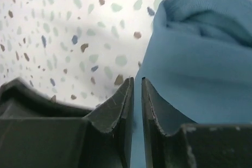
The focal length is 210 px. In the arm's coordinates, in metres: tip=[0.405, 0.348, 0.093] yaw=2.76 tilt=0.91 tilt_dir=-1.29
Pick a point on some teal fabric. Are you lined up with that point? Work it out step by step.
Teal fabric: pixel (221, 64)
Spot straight below the gripper: (169, 69)
Error right in the image ≈ 0.042 m
Error up in the image ≈ 0.010 m
Image right, in the arm's axes = (cos(yaw), sin(yaw)) = (cos(2.76), sin(2.76)) = (-0.928, 0.372)
Image up, in the arm's axes = (-sin(yaw), cos(yaw)) = (-0.372, -0.928)
Move = error right × image right + error up × image up = 0.042 × (-0.928, 0.372) + 0.010 × (-0.372, -0.928) = (-0.043, 0.006) m
Target = tip + move = (0.405, 0.348) + (-0.043, 0.006) = (0.362, 0.354) m
Length of the move = √((-0.043)² + 0.006²) = 0.043 m
Lined up (within 0.02 m)? 0.043 ≥ 0.02, so no
